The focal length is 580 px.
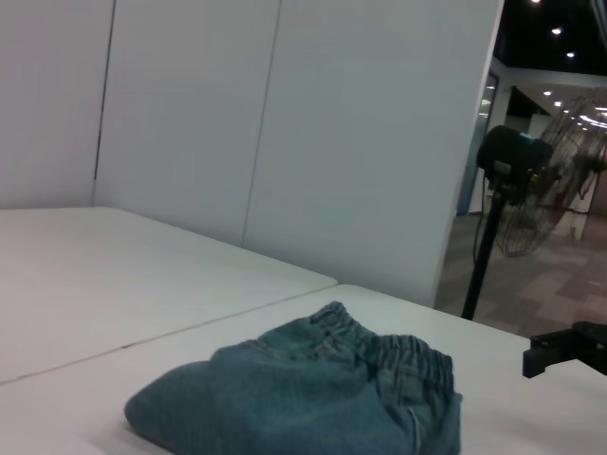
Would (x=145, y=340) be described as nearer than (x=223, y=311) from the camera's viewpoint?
Yes

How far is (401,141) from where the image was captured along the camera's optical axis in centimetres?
96.0

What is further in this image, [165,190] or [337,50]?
[165,190]

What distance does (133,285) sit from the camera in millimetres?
772

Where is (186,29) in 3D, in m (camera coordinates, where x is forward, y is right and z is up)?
(1.143, -0.217, 0.395)

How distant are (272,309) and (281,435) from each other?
1.259 ft

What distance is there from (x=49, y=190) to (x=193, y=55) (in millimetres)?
391

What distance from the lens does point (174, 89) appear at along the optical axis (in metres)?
1.168

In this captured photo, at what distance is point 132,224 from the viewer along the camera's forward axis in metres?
1.146

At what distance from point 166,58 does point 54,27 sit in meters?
0.209

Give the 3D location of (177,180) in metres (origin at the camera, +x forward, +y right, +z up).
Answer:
(1.188, -0.245, 0.103)

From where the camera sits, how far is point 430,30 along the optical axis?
928 millimetres

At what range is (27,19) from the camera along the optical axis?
1029mm

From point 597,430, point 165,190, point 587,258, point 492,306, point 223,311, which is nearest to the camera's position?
point 597,430

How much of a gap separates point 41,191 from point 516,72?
13.923 ft

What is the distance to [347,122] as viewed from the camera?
1.004 metres

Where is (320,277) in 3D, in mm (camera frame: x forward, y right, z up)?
(988, 40, -80)

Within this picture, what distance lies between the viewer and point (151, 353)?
57.5 cm

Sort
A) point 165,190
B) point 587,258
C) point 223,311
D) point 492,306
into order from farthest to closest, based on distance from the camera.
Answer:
1. point 587,258
2. point 492,306
3. point 165,190
4. point 223,311

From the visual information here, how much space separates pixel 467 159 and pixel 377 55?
0.759ft

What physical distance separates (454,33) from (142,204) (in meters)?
0.707

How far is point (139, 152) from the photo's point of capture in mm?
1223

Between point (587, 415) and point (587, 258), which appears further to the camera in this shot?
point (587, 258)
